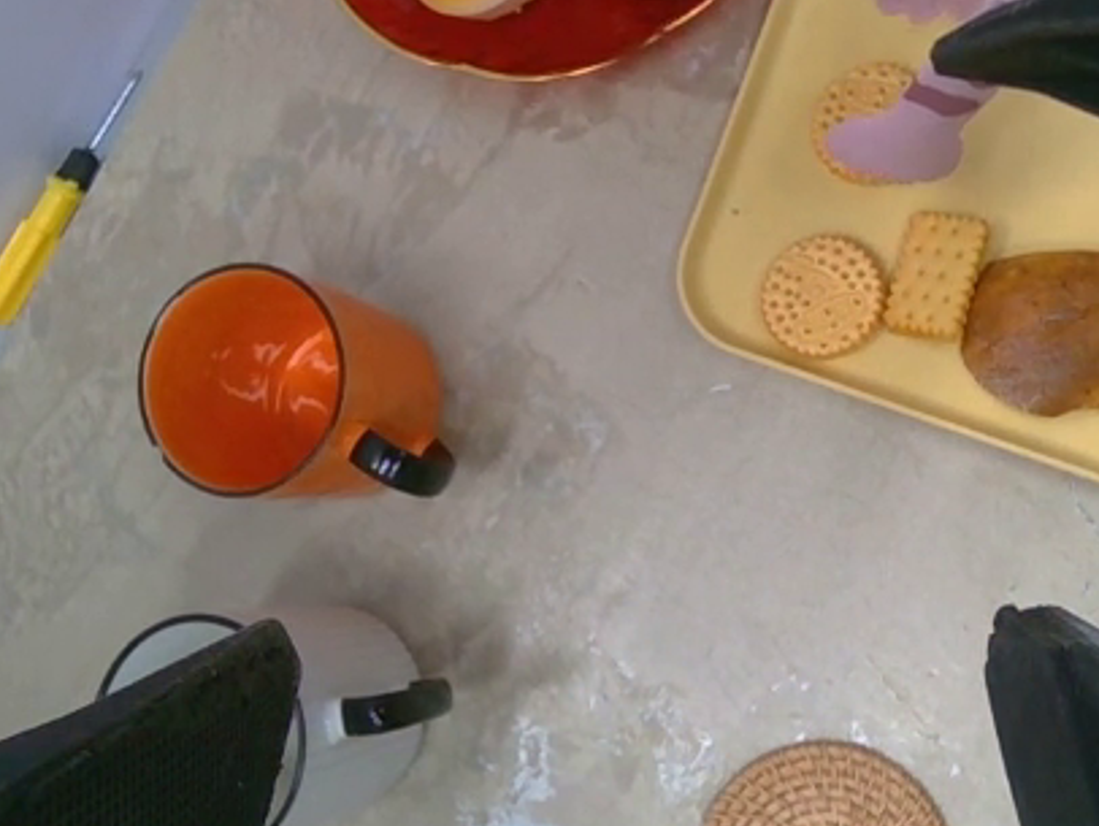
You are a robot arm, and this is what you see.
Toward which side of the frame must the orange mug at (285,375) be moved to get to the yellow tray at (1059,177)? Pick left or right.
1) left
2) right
2

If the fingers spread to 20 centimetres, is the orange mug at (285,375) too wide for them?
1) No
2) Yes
1

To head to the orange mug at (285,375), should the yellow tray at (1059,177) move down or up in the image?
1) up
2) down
2

